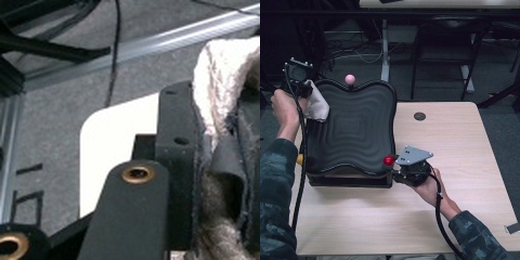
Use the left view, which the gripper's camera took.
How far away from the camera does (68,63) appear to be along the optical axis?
4.549ft

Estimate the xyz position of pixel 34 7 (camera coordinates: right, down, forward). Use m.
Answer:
(-0.356, -0.462, 1.470)

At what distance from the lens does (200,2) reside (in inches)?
49.87

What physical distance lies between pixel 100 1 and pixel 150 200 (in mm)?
1502

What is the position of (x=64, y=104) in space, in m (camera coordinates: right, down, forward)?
(-0.212, -0.088, 1.316)

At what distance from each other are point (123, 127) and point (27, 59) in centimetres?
117.9

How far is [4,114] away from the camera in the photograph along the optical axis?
139.5 cm

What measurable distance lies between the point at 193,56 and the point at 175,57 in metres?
0.059

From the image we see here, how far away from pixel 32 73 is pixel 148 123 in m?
1.127

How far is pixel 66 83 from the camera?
4.442 feet

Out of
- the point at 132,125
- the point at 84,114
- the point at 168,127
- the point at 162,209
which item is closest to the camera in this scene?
the point at 162,209

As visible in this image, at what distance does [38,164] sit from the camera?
4.086 ft

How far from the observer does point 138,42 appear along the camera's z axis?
4.279 ft

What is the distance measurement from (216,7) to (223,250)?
1.246 meters

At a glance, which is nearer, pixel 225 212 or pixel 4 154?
pixel 225 212

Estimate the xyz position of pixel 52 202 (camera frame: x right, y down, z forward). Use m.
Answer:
(-0.218, 0.204, 1.164)

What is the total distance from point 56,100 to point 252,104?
50.37 inches

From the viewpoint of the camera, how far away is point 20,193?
1.227m

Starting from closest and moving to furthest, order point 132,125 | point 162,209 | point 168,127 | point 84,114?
point 162,209 → point 168,127 → point 132,125 → point 84,114

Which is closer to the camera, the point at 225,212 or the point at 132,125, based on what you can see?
the point at 225,212

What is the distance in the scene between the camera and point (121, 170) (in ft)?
0.244

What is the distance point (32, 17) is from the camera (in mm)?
1500

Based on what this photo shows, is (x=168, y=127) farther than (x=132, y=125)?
No
